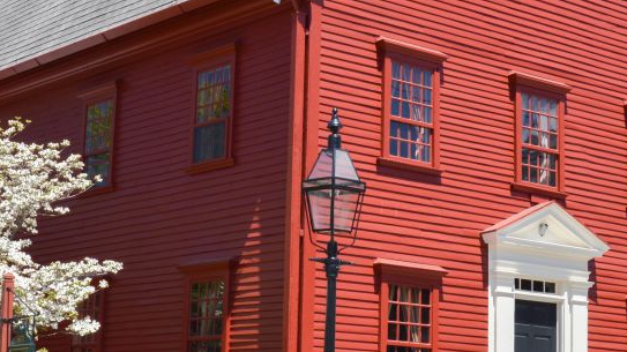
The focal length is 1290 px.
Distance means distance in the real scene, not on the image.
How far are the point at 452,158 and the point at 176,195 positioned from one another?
4108mm

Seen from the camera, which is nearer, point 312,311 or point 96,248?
point 312,311

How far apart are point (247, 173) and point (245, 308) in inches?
73.7

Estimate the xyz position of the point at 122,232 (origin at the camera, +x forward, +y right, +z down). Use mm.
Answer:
(20202, -2989, 888)

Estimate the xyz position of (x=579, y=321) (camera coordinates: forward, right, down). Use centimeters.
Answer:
(1940, 394, 216)

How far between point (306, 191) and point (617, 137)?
10.4 metres

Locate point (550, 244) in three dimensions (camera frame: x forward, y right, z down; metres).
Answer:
(19.14, 3.47, 1.00)

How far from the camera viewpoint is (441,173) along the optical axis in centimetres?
1824

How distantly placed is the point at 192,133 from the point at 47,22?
6345 mm

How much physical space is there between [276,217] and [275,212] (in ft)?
0.25

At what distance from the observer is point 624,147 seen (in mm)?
20901

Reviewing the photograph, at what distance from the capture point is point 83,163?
842 inches

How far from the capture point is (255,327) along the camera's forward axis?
17.1 metres

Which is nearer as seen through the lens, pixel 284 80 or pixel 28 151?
pixel 284 80

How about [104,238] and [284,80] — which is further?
[104,238]

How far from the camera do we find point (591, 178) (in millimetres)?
20237

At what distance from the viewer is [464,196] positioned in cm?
1852

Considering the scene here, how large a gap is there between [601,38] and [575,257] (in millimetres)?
3834

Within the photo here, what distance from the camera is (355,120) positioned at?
17.4 metres

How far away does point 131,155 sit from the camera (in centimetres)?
2034

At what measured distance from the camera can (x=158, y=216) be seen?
1949 cm
